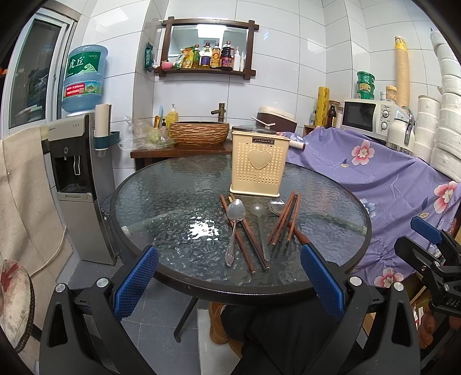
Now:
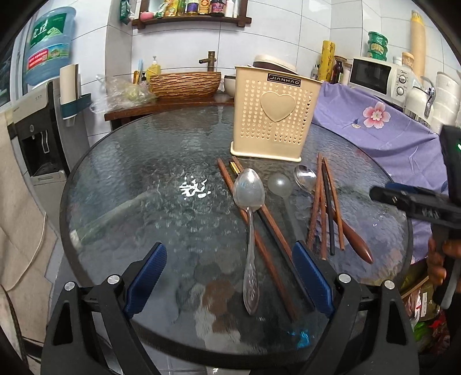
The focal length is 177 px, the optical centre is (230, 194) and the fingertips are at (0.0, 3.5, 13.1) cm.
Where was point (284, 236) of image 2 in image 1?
[254, 235]
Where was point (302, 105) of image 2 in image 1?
[276, 157]
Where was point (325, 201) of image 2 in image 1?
[286, 218]
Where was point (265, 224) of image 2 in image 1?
[243, 228]
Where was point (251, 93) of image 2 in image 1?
[242, 151]
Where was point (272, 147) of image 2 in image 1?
[257, 187]
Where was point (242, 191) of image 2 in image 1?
[232, 211]
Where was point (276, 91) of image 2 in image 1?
[258, 149]
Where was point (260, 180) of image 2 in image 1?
[243, 204]
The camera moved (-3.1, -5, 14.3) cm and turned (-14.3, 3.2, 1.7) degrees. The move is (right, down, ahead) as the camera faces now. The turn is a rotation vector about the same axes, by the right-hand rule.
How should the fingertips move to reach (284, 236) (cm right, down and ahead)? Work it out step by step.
Match in image 1: (254, 235)
Lens distortion: small
Corrected for the turn = (254, 235) rotated by (14.3, -3.2, -1.7) degrees = (244, 189)
Disparity in y = 189 − 236 = -47 px
Pixels from centre = 189 − 194 = -5 px
Depth = (focal length × move down − pixels from centre × move ahead) ÷ disparity = (177 × (-5) − (-5) × 14.3) ÷ (-47) = (-885 − (-71.5)) ÷ (-47) = -813.5 ÷ (-47) = 17.3 cm
Right of the camera ≈ 5.6 cm
Down from the camera ≈ 4.4 cm
From the fingertips = (right, down, depth) − fingertips = (5.6, 4.4, 17.3) − (0.0, 3.5, 13.1) = (5.6, 0.9, 4.2) cm
Would closing now pinch that exact spot? no
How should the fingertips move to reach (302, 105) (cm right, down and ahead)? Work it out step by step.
Match in image 1: (276, 157)
Lens distortion: too large to triangulate
Estimated depth ≈ 24.2 cm
Right of the camera ≈ 11.6 cm
Down from the camera ≈ -14.3 cm
From the fingertips = (right, down, depth) − fingertips = (11.6, -14.3, 24.2) − (0.0, 3.5, 13.1) = (11.6, -17.8, 11.1) cm
Would closing now pinch that exact spot? no
